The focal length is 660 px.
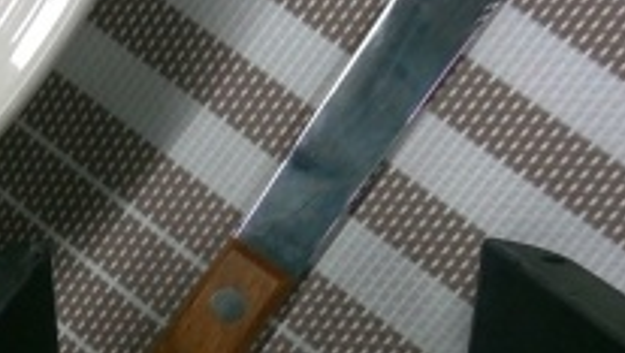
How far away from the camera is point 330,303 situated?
11.9 cm

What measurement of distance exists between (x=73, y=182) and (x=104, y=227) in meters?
0.011

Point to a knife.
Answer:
[285,270]

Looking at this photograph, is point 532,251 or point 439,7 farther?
point 439,7

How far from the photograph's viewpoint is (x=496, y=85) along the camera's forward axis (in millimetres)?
121

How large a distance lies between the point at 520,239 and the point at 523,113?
0.022 metres

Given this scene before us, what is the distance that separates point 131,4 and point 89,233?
45mm

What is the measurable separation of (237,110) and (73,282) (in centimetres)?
4.5

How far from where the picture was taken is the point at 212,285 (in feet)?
0.381

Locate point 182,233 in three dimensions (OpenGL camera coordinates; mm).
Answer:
(-24, -11, -120)

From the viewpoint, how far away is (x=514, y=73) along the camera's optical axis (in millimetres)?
121

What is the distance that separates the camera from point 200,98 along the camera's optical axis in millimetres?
123

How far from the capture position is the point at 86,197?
0.121 meters

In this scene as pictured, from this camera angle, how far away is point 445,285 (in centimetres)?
11.9

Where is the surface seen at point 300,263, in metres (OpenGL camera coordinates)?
(-0.002, -0.016, -0.119)

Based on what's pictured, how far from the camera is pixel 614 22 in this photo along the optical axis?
0.120 m

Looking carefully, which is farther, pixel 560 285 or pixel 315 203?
pixel 315 203
